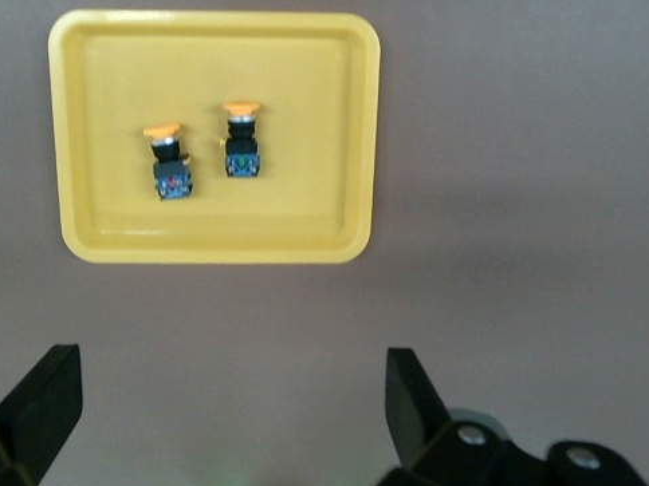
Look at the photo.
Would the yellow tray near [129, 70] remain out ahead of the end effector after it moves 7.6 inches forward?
yep

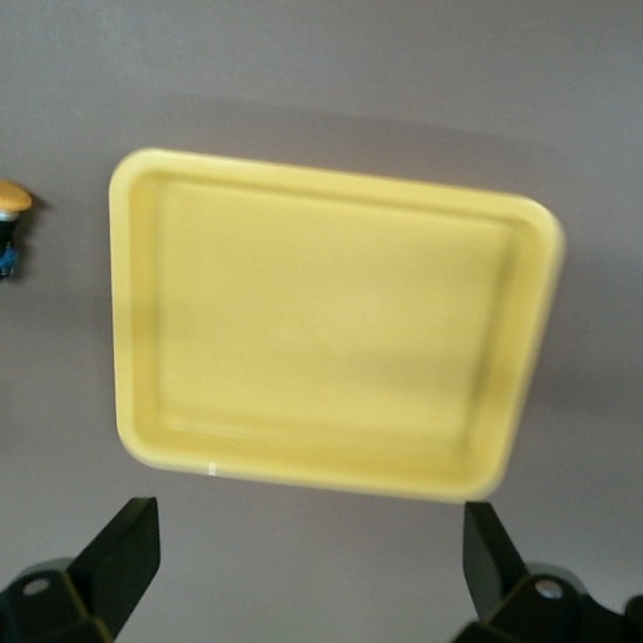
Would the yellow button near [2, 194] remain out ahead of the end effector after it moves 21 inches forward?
nope

